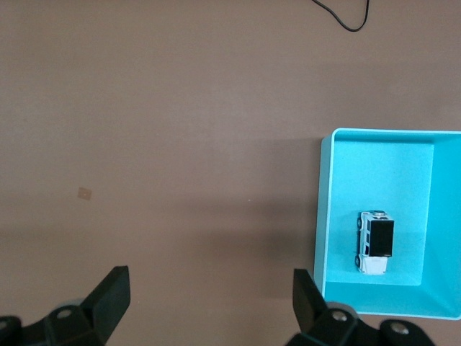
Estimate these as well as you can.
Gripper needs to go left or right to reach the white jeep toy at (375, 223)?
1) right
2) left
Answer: 1
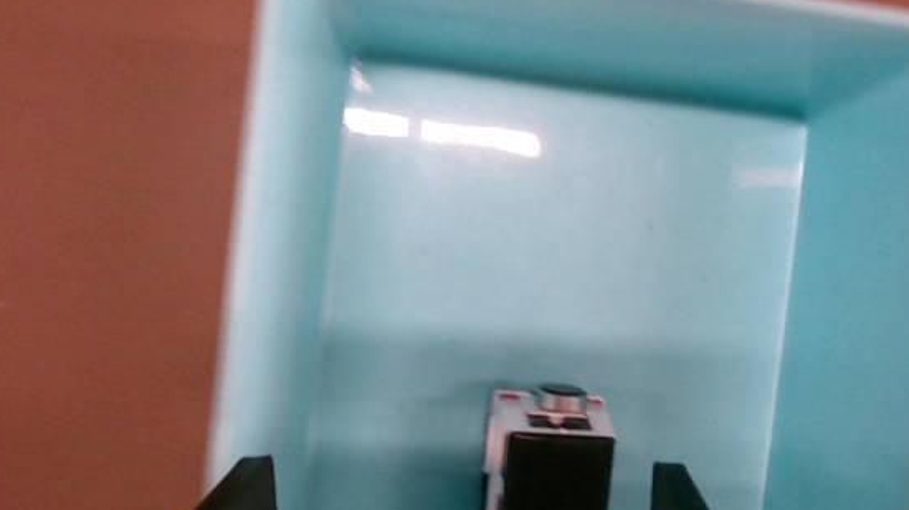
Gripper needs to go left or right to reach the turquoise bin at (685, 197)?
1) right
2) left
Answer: 1
